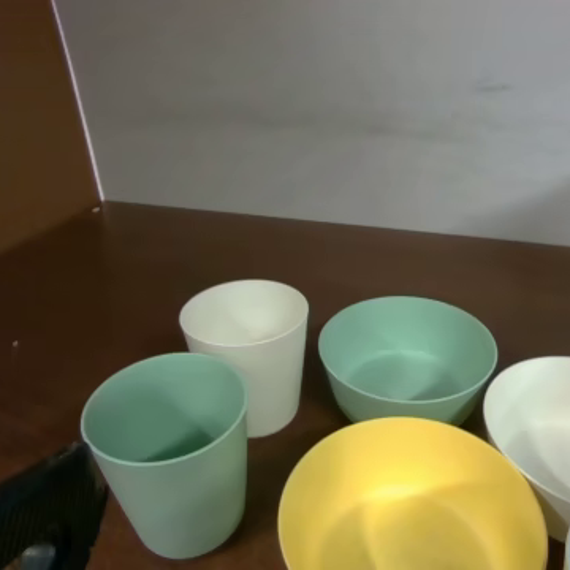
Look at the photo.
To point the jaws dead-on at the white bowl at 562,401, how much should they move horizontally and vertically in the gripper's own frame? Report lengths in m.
0.141 m right and 0.146 m down
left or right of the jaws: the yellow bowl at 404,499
right
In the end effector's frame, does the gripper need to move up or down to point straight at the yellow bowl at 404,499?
down
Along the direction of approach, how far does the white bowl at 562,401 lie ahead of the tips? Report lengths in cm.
20.2 cm
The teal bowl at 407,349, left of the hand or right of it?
right
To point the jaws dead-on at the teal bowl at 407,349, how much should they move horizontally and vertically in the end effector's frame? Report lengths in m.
0.044 m right and 0.152 m down
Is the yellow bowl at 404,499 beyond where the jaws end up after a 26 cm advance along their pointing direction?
no
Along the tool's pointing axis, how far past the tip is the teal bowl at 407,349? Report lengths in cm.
27.5 cm
